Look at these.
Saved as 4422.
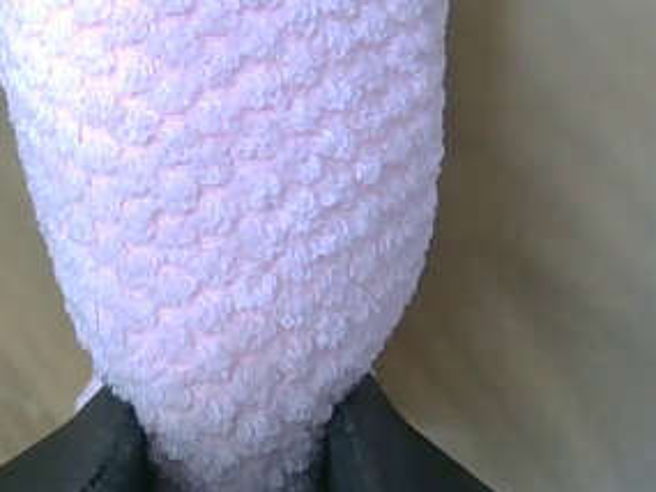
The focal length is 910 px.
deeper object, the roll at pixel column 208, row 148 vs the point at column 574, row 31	point at column 574, row 31
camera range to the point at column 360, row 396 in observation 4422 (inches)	4.5
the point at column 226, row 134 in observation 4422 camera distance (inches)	3.9
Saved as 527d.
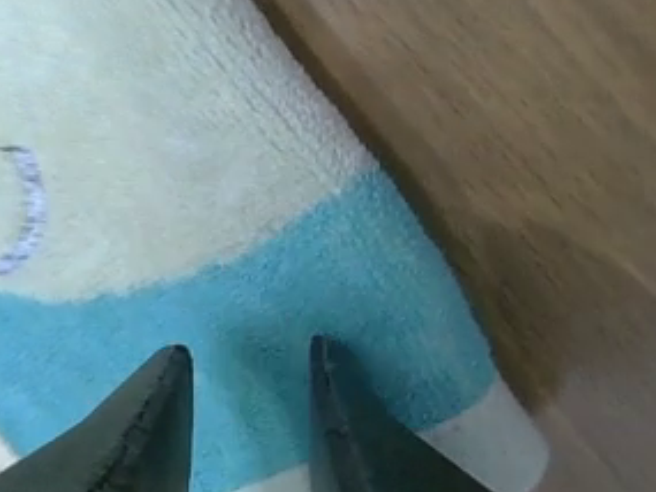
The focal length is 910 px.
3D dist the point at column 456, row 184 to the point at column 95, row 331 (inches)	3.1
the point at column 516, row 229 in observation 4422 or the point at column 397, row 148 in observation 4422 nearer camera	point at column 397, row 148 in observation 4422
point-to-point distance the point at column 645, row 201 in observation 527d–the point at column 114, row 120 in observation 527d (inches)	3.4
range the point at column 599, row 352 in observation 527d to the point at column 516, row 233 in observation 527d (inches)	1.0
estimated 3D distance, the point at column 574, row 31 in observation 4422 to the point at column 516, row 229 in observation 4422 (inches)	1.5
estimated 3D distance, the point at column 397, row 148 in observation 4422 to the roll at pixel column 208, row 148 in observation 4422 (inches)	0.9
